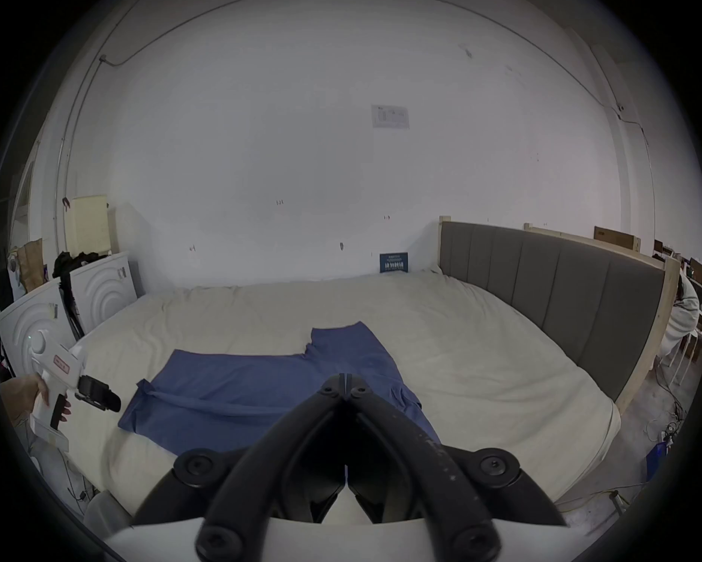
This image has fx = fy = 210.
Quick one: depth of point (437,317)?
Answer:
654 mm
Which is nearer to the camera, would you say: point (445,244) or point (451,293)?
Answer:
Point (451,293)
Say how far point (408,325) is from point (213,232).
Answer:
1211 mm
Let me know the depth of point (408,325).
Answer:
631 mm
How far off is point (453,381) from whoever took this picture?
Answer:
391 mm
